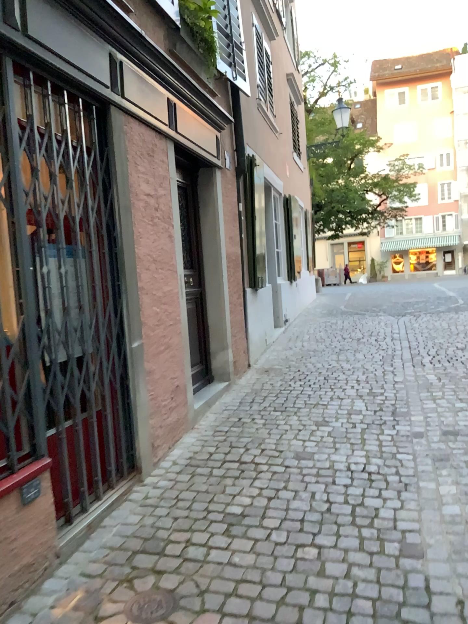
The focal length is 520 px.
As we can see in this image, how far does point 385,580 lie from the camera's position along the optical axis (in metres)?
2.01

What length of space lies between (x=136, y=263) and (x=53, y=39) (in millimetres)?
1222

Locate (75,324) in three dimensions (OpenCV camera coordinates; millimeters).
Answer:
(-781, 94, 2586)

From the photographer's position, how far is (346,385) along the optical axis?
15.4ft

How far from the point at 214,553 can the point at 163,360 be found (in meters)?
1.44

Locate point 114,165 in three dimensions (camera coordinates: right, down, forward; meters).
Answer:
(-0.68, -0.79, 2.97)

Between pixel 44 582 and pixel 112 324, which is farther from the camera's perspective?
pixel 112 324

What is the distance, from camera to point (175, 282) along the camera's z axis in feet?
12.3

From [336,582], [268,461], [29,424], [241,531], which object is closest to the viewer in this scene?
[336,582]

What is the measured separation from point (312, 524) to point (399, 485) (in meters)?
0.61

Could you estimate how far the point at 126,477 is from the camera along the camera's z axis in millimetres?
2914

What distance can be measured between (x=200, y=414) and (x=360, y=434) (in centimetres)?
127

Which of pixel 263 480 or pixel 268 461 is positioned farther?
pixel 268 461

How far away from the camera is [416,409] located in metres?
3.88

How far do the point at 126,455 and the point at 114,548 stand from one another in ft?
2.54

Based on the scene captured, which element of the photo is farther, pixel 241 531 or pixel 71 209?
pixel 71 209

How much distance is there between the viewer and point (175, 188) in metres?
4.03

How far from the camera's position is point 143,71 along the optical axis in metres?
3.22

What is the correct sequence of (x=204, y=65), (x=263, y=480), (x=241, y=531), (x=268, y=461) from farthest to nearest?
(x=204, y=65), (x=268, y=461), (x=263, y=480), (x=241, y=531)

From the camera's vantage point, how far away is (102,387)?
2770 millimetres

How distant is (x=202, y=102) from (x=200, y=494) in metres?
3.21

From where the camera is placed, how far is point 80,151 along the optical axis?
2.70m

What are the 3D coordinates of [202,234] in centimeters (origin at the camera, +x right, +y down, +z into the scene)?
(-28, -66, 480)
